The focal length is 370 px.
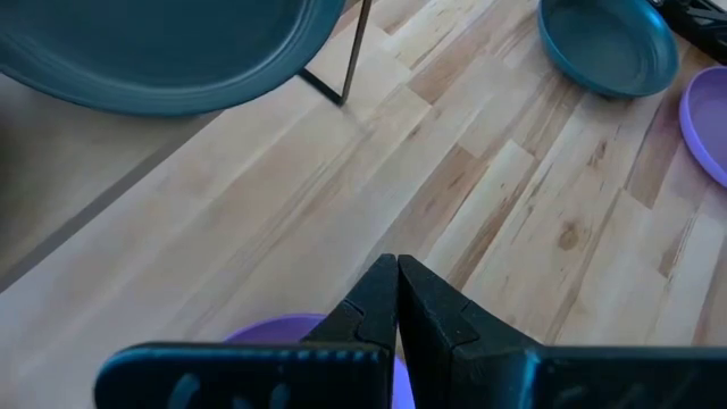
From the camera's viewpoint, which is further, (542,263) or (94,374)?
(542,263)

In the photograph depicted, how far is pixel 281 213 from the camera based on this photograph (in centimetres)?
33.1

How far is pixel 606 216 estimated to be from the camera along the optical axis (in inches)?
15.71

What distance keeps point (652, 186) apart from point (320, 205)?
387 millimetres

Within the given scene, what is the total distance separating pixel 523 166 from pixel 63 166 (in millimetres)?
389

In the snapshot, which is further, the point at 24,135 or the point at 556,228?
the point at 556,228

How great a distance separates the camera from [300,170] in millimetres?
348

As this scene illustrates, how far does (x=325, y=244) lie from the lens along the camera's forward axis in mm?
329

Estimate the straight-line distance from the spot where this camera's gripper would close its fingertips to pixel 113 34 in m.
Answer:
0.175

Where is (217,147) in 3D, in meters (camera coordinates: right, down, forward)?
(-0.137, -0.056, 0.340)

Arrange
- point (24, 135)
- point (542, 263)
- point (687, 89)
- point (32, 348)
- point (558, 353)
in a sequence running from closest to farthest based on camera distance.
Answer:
1. point (558, 353)
2. point (24, 135)
3. point (32, 348)
4. point (542, 263)
5. point (687, 89)

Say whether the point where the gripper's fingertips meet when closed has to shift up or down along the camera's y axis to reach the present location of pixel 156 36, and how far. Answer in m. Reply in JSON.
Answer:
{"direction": "up", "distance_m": 0.102}

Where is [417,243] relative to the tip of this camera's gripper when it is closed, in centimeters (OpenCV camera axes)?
(3.8, 1.5, 23.7)

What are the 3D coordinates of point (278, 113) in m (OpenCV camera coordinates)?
(-0.086, -0.094, 0.364)

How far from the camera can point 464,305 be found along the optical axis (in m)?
0.073

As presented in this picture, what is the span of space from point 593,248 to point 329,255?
27.6 cm

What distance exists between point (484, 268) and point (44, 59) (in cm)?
34.1

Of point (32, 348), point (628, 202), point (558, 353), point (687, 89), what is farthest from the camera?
point (687, 89)

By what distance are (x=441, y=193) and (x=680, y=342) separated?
0.283 m

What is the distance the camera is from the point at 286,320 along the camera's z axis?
277 mm

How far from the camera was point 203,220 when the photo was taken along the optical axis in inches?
12.42

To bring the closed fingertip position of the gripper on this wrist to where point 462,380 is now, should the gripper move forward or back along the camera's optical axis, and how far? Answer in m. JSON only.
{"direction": "back", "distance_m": 0.054}

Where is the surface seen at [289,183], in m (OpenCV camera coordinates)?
(-0.071, -0.023, 0.342)

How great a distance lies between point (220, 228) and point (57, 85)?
0.561ft

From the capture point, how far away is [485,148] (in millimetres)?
398

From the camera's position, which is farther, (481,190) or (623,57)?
(623,57)

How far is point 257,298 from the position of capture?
0.303 metres
